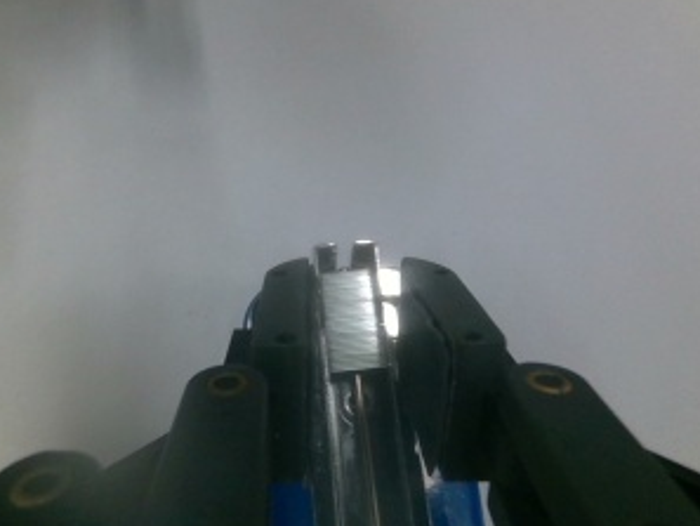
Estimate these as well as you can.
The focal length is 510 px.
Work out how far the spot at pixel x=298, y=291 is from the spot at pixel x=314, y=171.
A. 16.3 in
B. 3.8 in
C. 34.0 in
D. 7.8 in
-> B
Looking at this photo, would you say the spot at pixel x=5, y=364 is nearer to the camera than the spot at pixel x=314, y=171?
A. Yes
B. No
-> A
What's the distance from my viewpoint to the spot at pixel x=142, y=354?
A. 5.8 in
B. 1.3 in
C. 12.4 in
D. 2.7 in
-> A
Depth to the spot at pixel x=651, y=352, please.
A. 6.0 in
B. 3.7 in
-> A
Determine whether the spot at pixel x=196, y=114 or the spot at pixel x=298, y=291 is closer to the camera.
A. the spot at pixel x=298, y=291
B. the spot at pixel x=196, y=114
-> A
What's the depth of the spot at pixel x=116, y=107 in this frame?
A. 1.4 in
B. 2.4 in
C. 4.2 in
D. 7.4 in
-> D
